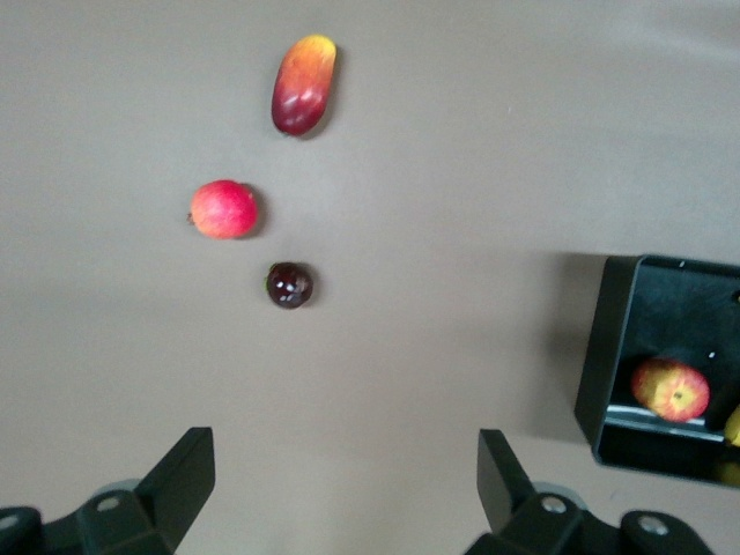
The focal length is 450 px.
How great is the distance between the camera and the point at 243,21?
0.57 m

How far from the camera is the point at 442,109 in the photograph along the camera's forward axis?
0.56 meters

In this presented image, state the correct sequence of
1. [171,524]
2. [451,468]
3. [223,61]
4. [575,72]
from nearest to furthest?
[171,524] → [575,72] → [223,61] → [451,468]

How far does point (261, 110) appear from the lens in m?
0.58

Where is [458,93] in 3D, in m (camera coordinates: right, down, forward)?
(0.105, -0.234, 0.552)

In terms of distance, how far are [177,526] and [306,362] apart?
510 millimetres

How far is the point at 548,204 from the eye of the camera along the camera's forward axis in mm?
559

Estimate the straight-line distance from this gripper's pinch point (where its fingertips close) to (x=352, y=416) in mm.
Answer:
485

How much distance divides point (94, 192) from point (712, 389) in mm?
871

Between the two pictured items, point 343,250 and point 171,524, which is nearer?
point 171,524

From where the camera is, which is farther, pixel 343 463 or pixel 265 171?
pixel 343 463

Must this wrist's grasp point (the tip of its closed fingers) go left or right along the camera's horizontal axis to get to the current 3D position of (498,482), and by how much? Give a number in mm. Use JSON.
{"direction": "right", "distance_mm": 45}

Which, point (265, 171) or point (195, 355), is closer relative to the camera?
point (265, 171)

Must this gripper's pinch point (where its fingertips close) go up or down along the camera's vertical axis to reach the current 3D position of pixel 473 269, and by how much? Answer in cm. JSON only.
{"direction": "up", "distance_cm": 7.8}

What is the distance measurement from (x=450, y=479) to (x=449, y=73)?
54.1cm

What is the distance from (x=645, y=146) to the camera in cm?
53.6

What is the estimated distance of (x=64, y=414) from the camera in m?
0.69

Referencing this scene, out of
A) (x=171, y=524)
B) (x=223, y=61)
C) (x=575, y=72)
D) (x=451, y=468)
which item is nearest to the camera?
(x=171, y=524)

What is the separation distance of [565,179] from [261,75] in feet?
1.34

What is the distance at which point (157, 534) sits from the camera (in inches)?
3.40

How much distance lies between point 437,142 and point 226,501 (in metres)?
0.60

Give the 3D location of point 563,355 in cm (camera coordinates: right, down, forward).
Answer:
(24.9, 9.6, 58.5)

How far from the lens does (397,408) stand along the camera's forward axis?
62.2 cm

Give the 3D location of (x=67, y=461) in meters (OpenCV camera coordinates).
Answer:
(-0.481, 0.282, 0.698)

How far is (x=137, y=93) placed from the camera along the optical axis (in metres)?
0.60

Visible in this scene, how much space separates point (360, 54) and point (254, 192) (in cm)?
22.2

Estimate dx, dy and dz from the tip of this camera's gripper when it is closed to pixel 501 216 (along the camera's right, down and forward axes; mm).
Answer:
(172, -146, 404)
